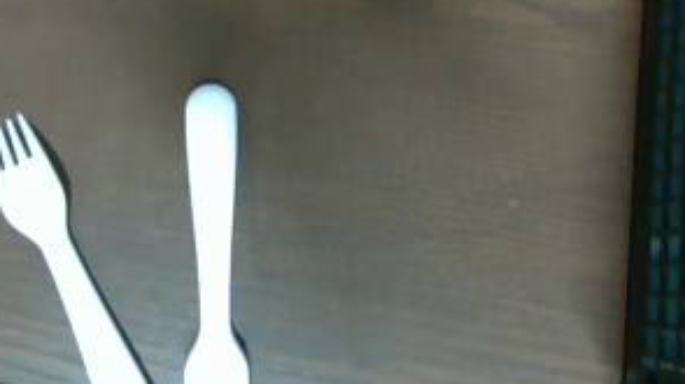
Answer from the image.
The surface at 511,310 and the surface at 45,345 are 0.197 m apart.
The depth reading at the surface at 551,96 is 0.348 m.
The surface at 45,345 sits 0.307 m from the camera.
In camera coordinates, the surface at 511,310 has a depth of 0.337 m.
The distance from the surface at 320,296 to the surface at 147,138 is 0.100 m.
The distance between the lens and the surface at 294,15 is 0.335 m.
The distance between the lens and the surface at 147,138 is 0.321 m.
